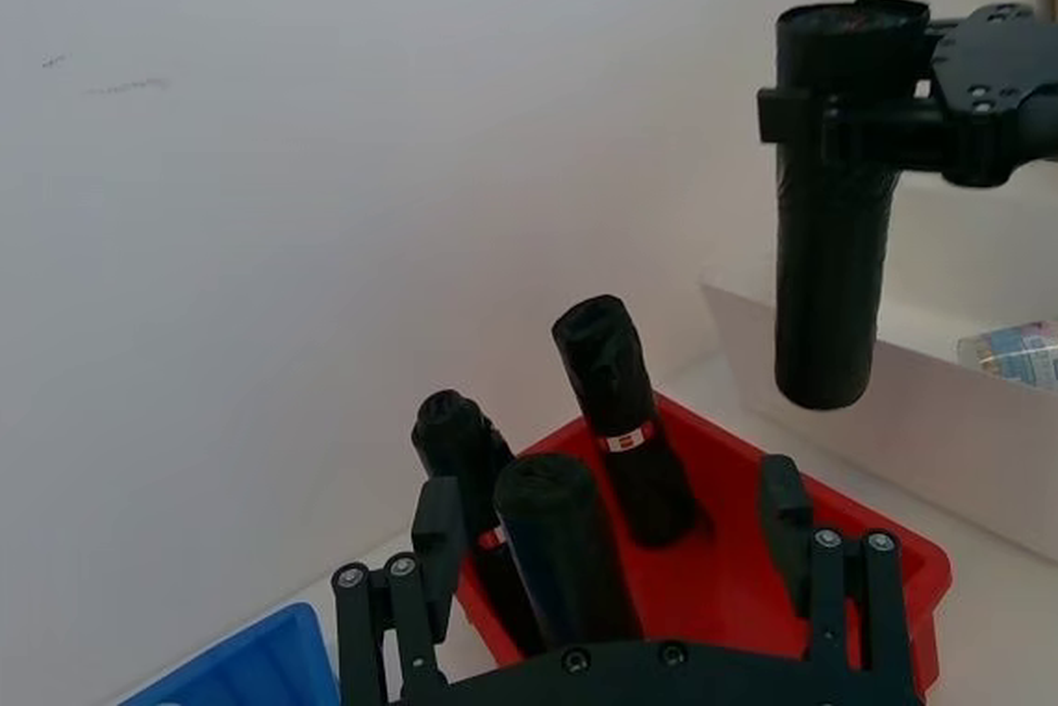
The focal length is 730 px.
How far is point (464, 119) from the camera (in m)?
0.511
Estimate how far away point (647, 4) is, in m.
0.563
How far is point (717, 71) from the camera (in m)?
0.605
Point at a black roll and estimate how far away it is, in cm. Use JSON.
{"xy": [562, 560], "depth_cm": 27.6}
